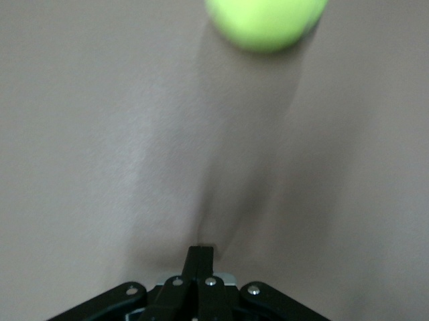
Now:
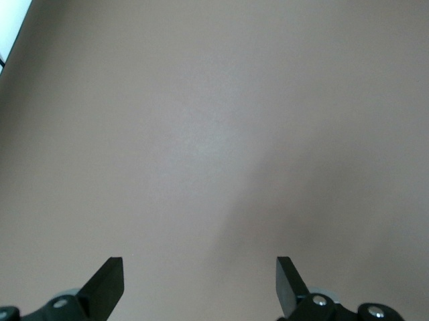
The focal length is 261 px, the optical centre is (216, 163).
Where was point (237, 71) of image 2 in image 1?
[140, 126]
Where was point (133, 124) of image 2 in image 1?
out of view
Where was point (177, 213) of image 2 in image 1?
out of view
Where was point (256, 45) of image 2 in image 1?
[180, 49]
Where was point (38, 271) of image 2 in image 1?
out of view
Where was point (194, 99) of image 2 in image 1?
[32, 217]
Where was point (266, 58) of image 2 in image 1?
[211, 82]
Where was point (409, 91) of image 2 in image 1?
out of view
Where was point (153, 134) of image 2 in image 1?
out of view
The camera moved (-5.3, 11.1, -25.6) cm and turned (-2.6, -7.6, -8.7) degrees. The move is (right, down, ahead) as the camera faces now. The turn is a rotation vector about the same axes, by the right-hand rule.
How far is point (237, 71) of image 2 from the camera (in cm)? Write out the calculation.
Same point in image 1: (140, 126)
Lens distortion: small
Corrected for the turn = (140, 126) rotated by (2.6, 7.6, 8.7) degrees = (183, 107)
Parallax in x = 183 - 237 = -54 px
Pixels from centre = 183 - 216 = -33 px
Depth = (focal length · move right - pixels from centre · move ahead) / parallax = (261 · (-5.3) - (-33) · (-25.6)) / (-54) = (-1383.3 - 844.8) / (-54) = -2228.1 / (-54) = 41.3 cm
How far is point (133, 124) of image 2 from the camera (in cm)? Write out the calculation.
Same point in image 1: out of view, so can't triangulate
Depth by eye ≈ 42.6 cm
